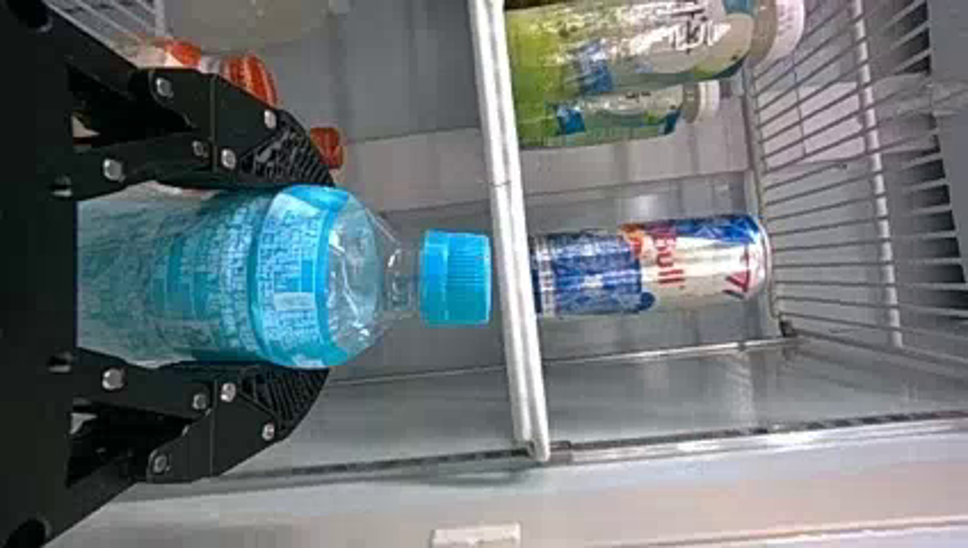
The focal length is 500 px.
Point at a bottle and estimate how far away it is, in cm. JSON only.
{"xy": [243, 277], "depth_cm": 13.6}
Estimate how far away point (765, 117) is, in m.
0.533
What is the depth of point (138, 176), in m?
0.102
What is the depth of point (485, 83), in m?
0.230
